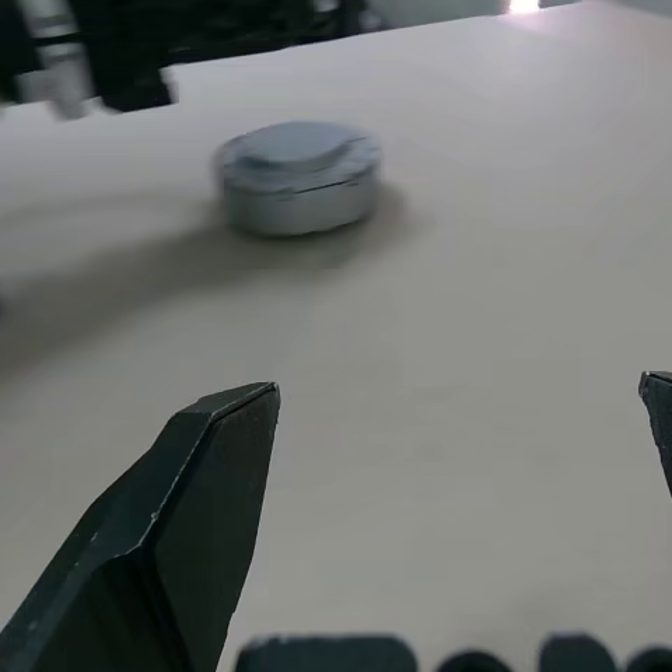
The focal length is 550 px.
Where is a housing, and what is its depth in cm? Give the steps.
Position in the image: (300, 205)
Endpoints: (219, 188), (380, 168)
Span in the image = √((380 − 219)² + (188 − 168)²) = 162 px
True span ≈ 9.8 cm
Distance from the camera = focal length × true span / span in the image = 550 × 9.8 / 162 = 33.3 cm
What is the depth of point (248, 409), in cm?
8.7
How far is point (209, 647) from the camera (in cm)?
7.0
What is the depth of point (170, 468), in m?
0.067
